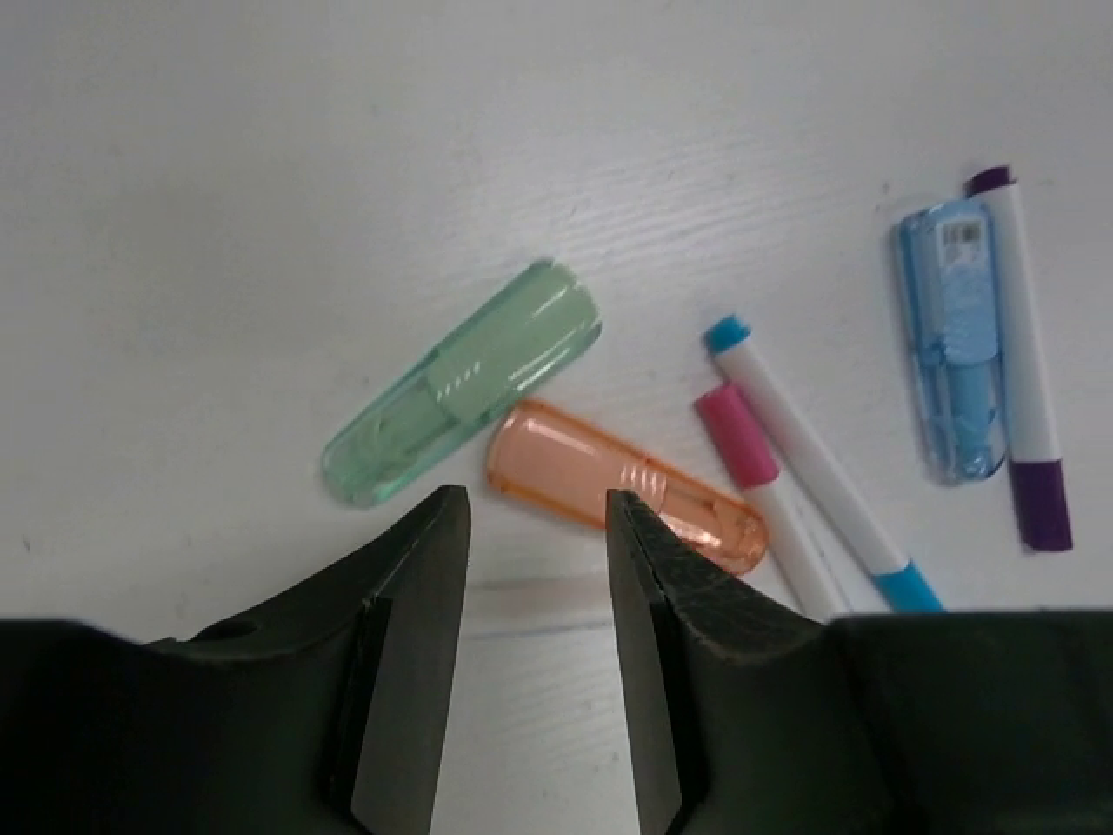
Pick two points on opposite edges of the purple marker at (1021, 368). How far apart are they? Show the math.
Actual span ≈ 12.2 cm
Edges: (991, 170), (1049, 550)
Span in the image = √((1049 - 991)² + (550 - 170)²) = 384 px
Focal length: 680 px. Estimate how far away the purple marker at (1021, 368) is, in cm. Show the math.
Distance from the camera = focal length × actual span / span in the image = 680 × 12.2 / 384 = 21.6 cm
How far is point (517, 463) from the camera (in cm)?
18.3
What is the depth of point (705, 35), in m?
0.20
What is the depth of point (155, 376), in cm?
18.0
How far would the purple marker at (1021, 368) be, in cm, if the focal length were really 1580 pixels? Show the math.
Distance from the camera = focal length × actual span / span in the image = 1580 × 12.2 / 384 = 50.2 cm
